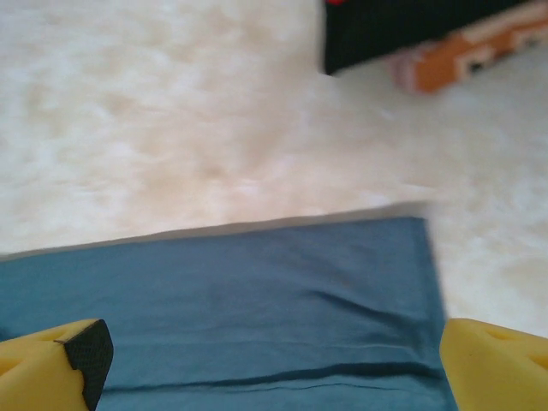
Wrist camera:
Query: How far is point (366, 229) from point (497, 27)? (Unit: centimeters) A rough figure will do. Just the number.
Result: 15
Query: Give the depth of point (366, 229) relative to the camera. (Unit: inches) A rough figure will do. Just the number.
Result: 10
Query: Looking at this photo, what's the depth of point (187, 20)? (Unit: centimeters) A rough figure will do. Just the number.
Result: 33
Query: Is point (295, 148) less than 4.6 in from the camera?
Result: nope
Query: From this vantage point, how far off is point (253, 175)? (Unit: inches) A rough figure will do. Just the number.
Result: 11
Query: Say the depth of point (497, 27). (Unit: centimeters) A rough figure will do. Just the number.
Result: 20
